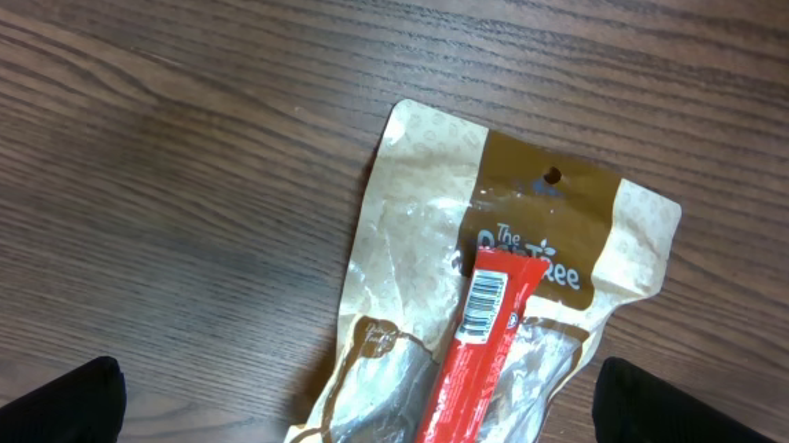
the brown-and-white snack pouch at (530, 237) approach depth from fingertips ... 10.5 cm
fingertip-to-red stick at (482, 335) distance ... 11.6 cm
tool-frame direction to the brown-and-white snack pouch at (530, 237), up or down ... down
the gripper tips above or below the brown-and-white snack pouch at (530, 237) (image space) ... below
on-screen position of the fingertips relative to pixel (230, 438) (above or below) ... above
